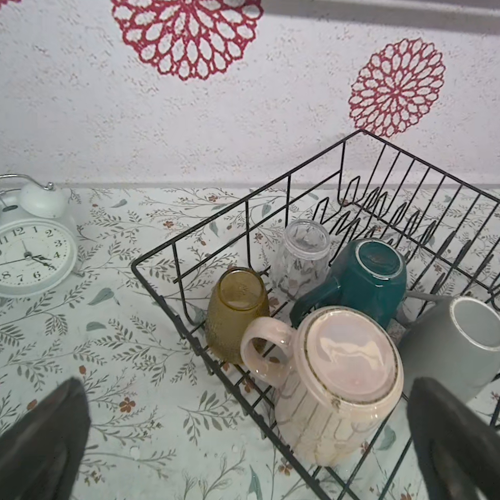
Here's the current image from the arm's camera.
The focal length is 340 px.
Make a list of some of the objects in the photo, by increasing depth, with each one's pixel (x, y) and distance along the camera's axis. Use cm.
1. pink mug: [342, 375]; 24.5 cm
2. teal mug: [368, 276]; 32.1 cm
3. amber glass cup: [240, 297]; 33.5 cm
4. clear glass: [300, 263]; 38.4 cm

